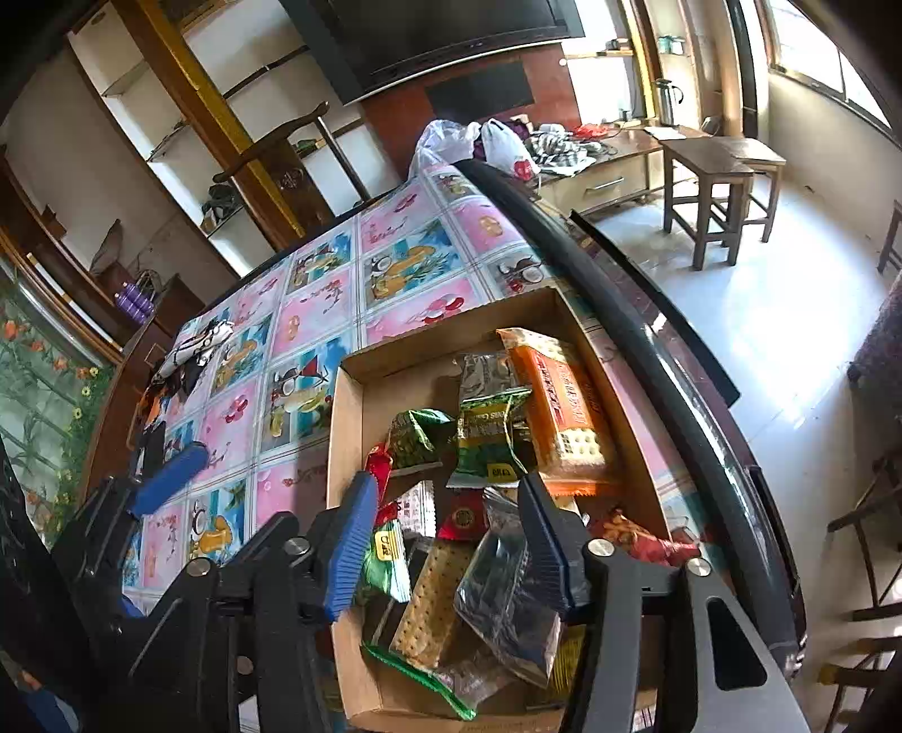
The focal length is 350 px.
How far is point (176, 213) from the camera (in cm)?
115.9
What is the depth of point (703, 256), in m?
1.05
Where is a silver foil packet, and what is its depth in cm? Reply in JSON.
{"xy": [502, 598], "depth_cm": 15.3}
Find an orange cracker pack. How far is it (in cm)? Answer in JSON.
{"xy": [557, 406], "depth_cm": 19.6}
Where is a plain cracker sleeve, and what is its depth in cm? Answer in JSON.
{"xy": [434, 598], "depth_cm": 18.4}
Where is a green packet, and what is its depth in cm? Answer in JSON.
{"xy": [490, 435], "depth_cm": 19.9}
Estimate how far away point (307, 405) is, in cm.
35.1
